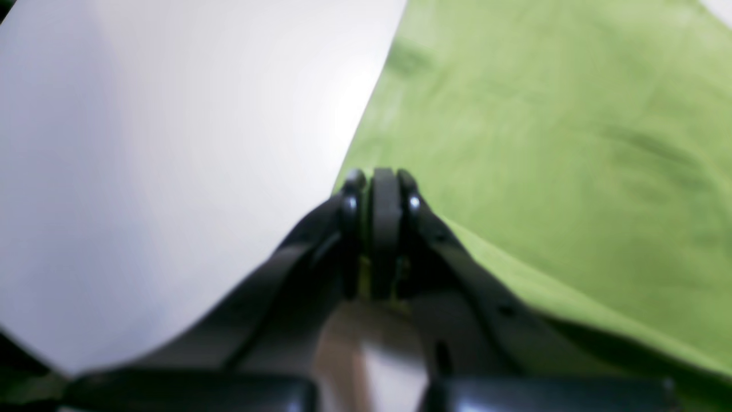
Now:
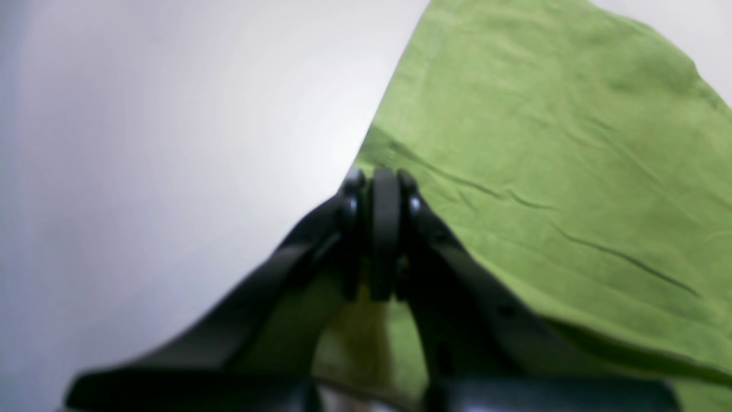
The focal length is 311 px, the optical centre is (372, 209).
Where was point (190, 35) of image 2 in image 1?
out of view
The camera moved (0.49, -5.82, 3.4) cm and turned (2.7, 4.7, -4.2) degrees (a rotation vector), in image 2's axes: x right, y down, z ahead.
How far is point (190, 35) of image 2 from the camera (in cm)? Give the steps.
Same point in image 1: out of view, so can't triangulate
Depth by eye ≈ 17.4 cm
